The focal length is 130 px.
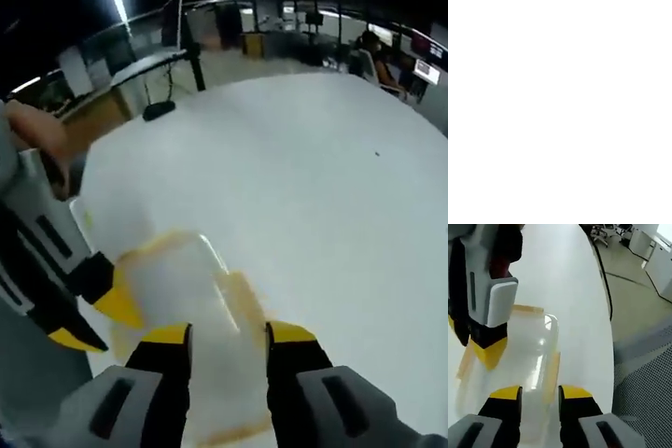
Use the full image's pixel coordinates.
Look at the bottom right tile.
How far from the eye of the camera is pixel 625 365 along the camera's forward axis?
238 mm

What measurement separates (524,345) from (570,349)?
83 mm

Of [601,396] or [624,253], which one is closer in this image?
[601,396]

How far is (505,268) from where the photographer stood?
0.220 ft

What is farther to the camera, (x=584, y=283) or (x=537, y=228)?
(x=537, y=228)

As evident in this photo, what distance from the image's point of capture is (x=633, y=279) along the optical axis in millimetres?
1711

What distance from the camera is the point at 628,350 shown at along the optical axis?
0.228m

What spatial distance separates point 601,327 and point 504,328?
0.711 ft

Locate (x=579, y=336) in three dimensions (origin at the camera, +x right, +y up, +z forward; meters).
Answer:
(0.039, -0.001, 0.252)

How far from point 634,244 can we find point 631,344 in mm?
3265

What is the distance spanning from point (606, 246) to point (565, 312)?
2.871 metres

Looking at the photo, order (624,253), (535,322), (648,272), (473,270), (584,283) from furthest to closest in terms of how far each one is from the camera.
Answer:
(624,253) → (648,272) → (584,283) → (535,322) → (473,270)

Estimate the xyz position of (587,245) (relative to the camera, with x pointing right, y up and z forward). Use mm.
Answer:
(136, 403, 470)

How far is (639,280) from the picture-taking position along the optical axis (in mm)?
1747

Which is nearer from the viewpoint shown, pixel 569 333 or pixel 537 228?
pixel 569 333

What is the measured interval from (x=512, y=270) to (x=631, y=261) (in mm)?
2753

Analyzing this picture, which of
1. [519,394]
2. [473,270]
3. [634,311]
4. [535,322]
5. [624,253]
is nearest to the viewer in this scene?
[473,270]

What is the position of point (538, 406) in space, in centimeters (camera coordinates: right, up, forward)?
(-3.1, -11.3, 18.2)

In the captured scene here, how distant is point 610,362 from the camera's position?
0.235 metres

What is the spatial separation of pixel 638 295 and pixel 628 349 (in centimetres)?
174.2

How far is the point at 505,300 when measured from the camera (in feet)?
0.240

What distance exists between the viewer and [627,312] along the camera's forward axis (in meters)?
1.341

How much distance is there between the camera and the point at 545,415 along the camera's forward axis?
0.177 m
